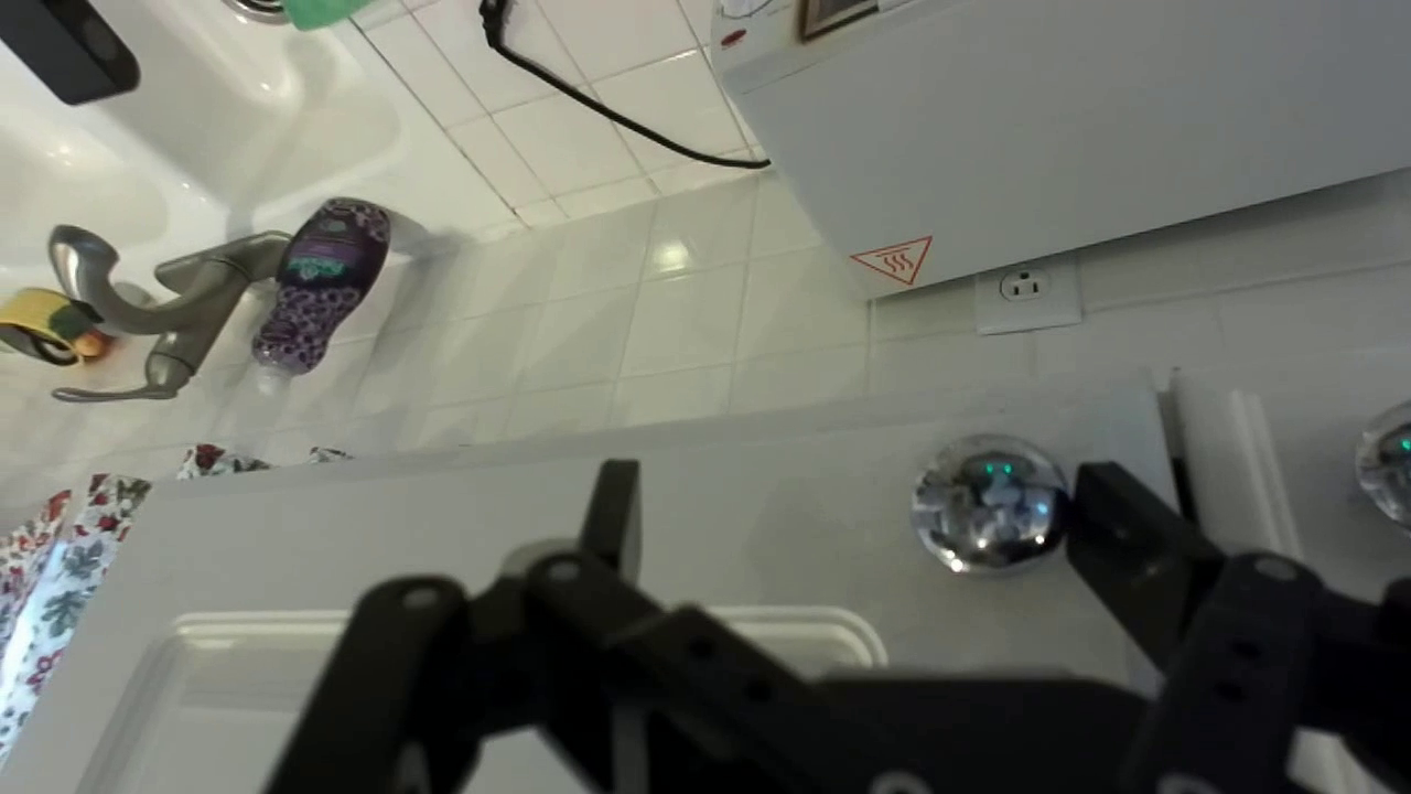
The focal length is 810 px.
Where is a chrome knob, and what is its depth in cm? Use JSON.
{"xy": [991, 501], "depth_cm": 17.0}
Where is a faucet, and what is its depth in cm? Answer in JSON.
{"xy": [193, 321], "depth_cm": 97.3}
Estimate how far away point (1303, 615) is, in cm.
10.3
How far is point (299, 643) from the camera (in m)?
0.25
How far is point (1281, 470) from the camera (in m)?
0.17
